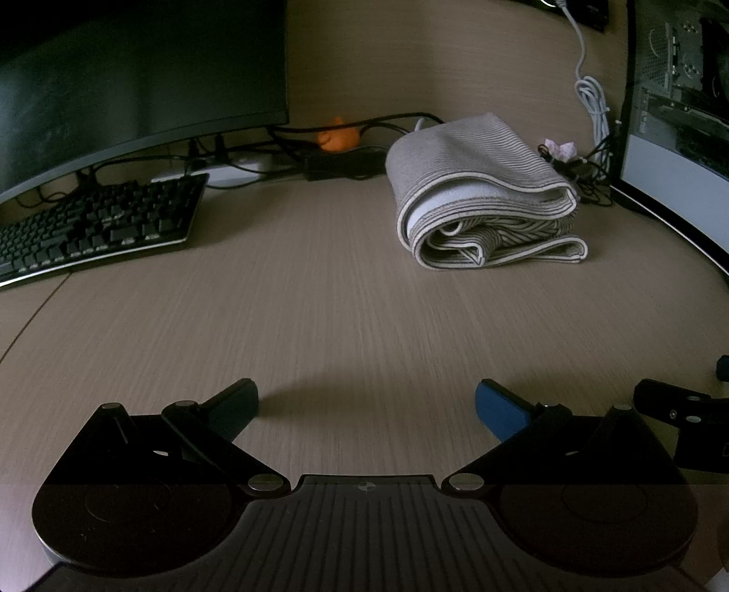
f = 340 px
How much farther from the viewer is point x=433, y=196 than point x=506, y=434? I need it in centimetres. It's 11.3 cm deeper.
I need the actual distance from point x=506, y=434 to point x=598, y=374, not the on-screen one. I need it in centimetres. It comes to 9.2 cm.
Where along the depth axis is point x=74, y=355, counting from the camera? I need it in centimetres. Somewhere near 16.6 cm.
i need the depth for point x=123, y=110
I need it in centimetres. The camera is 28.2 cm from point x=123, y=110.
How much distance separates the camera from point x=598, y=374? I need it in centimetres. Approximately 15.7 cm.
